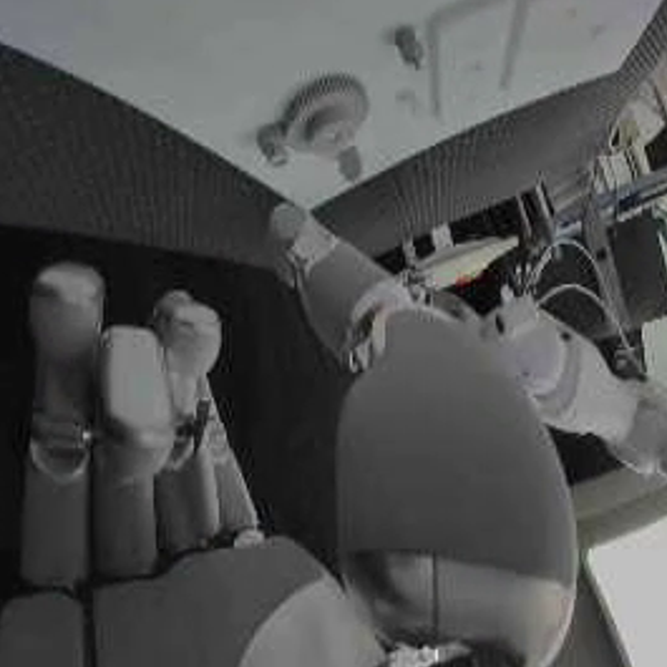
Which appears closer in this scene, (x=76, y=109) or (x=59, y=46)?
(x=59, y=46)

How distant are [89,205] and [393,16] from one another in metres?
0.230

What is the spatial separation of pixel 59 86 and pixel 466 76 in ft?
0.873

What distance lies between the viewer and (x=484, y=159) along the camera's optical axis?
43.2 centimetres

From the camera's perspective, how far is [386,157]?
0.333 metres

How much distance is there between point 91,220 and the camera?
0.721 ft

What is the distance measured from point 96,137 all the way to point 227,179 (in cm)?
12.5

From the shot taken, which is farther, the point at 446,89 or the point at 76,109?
the point at 446,89

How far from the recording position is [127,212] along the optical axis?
0.237 m

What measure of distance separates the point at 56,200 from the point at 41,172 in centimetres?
3.1

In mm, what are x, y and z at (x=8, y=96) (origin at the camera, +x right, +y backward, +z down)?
(-146, -96, -94)

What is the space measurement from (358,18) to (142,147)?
5.71 inches

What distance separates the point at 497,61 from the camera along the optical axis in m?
0.218

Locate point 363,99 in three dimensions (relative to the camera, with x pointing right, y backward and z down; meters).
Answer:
(0.024, -0.211, -0.125)

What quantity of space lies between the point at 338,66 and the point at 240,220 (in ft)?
0.646

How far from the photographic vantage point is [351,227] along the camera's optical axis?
0.520m

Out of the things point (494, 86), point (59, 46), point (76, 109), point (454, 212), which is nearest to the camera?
point (59, 46)

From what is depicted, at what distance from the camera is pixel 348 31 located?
0.164 metres

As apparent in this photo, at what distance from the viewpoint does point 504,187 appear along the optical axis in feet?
1.912

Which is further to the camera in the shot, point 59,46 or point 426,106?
point 426,106

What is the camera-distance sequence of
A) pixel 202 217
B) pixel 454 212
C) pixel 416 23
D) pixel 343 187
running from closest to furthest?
pixel 416 23 → pixel 202 217 → pixel 343 187 → pixel 454 212

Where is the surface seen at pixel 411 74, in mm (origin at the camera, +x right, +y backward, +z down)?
(61, -218, -147)

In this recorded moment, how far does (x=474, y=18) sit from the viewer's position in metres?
0.167
